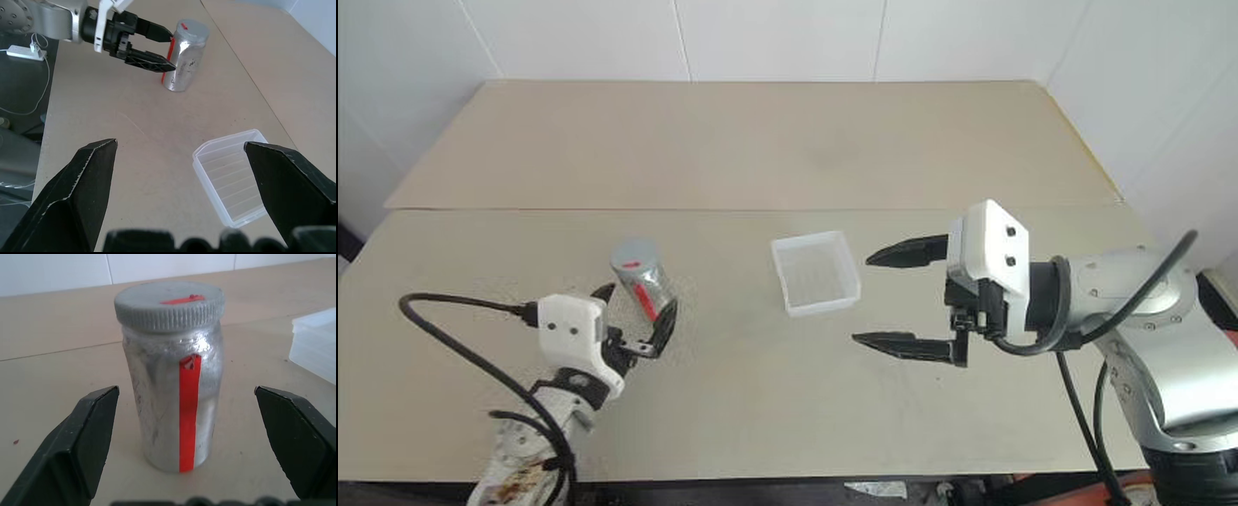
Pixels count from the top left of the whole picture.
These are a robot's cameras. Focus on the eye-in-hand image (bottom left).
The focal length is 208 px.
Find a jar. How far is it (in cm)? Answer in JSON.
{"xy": [173, 385], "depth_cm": 10.0}
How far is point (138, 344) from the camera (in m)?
0.094
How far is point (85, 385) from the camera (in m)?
0.222
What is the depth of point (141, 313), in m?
0.086
